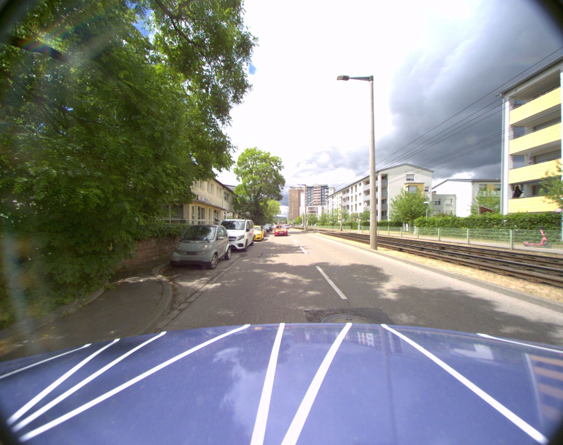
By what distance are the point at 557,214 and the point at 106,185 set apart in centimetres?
2297

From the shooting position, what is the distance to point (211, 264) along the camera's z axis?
21.8 feet

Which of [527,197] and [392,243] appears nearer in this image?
[392,243]

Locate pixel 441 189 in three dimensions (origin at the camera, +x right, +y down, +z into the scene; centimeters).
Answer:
(4015, -893, 5005)

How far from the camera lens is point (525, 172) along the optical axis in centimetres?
1720

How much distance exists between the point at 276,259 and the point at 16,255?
7470 millimetres

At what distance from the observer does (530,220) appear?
14209 mm

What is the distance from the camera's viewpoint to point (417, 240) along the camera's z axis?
18880 millimetres

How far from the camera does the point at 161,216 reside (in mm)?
4233

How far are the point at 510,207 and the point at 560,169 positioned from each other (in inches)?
164

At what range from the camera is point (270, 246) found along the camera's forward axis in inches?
564

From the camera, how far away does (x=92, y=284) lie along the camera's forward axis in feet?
11.3

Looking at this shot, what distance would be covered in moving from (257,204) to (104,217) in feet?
101

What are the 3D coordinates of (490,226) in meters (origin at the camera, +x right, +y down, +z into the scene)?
(17.98, 0.20, 17.11)

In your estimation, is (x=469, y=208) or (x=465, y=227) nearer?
(x=465, y=227)

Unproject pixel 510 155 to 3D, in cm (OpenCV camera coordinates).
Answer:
(2118, -637, 1834)

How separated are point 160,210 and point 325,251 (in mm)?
9544

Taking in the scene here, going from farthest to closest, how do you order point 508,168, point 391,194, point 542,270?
point 391,194 → point 508,168 → point 542,270

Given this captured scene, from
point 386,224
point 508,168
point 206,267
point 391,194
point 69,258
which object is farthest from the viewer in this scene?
point 391,194

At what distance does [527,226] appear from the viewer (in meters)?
14.4

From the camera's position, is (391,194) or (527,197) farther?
(391,194)

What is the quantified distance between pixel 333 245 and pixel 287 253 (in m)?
4.74

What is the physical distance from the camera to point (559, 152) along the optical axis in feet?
54.9
